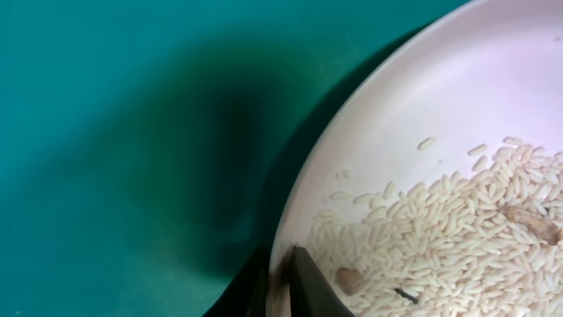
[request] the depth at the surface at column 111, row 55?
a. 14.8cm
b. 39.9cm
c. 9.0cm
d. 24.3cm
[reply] c
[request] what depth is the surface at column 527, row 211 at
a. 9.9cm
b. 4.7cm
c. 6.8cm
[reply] a
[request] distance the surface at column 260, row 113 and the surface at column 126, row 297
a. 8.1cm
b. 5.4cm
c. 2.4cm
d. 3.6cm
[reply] a
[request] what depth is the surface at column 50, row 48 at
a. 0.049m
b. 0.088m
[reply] b
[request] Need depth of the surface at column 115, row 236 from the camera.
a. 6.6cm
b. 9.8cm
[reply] b
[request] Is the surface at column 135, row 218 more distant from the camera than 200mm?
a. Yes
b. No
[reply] b
